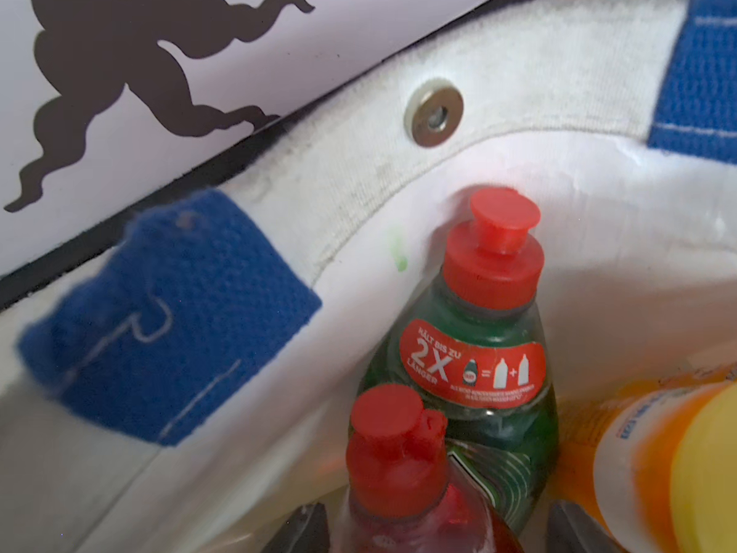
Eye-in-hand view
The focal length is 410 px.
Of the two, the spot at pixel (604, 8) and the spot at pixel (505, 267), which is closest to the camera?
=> The spot at pixel (604, 8).
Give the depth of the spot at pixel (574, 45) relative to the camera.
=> 9.6 cm.
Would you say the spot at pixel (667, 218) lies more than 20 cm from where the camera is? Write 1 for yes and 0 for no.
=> 0
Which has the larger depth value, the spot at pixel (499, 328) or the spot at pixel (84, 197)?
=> The spot at pixel (84, 197).
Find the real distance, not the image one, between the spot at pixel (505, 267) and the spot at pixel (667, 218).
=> 5.0 cm.
